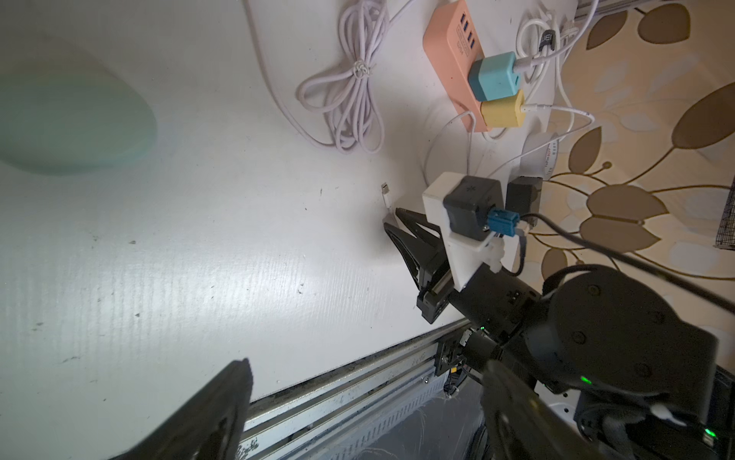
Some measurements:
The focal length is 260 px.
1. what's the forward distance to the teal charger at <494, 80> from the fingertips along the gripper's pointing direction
Around 26.3 cm forward.
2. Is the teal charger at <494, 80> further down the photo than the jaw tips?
No.
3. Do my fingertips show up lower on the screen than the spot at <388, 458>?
No.
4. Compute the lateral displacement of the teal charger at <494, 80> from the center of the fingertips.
Close to 14.3 cm right.
